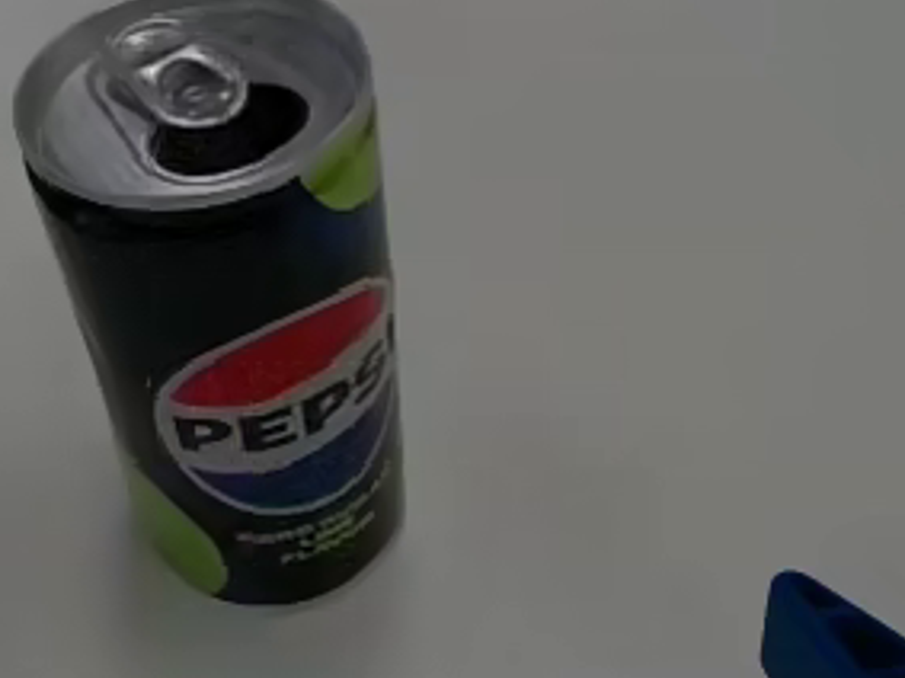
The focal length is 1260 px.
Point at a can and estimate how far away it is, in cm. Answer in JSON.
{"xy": [215, 206], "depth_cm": 16.3}
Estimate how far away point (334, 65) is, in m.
0.179
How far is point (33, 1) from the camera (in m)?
0.390
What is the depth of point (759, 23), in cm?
34.9
